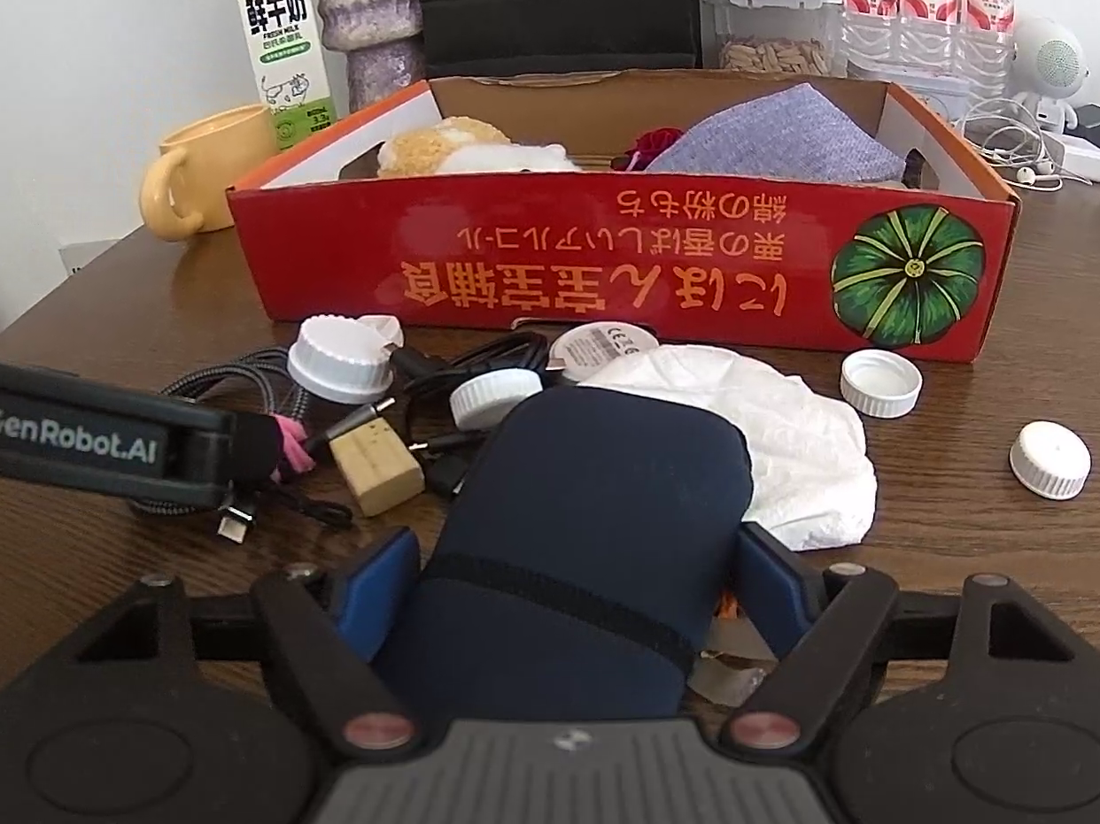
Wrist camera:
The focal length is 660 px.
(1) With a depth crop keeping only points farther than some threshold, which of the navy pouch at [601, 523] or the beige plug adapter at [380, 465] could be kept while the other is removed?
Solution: the beige plug adapter
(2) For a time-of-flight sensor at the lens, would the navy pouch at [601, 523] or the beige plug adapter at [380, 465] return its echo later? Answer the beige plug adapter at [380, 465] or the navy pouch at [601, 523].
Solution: the beige plug adapter
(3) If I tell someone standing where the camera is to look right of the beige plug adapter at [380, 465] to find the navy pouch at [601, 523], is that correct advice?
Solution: yes
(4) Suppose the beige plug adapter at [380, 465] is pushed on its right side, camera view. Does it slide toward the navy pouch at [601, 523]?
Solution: no
